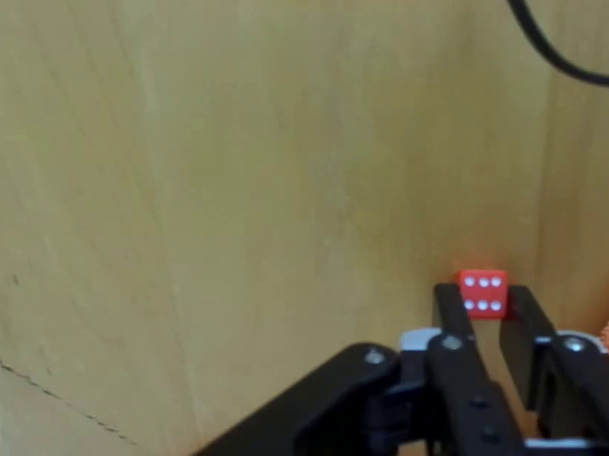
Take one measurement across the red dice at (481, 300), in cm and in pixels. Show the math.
Real size ~ 1.6 cm
Edge pixels: (481, 269), (481, 319)
Apparent size = 319 - 269 = 50 px
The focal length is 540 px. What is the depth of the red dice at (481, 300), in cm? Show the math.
Depth = focal length * real size / apparent size = 540 * 1.6 / 50 = 17.3 cm
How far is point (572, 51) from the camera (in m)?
0.16
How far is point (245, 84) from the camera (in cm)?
16.2
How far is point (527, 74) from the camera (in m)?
0.16
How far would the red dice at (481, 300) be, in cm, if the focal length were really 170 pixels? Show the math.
Depth = focal length * real size / apparent size = 170 * 1.6 / 50 = 5.4 cm
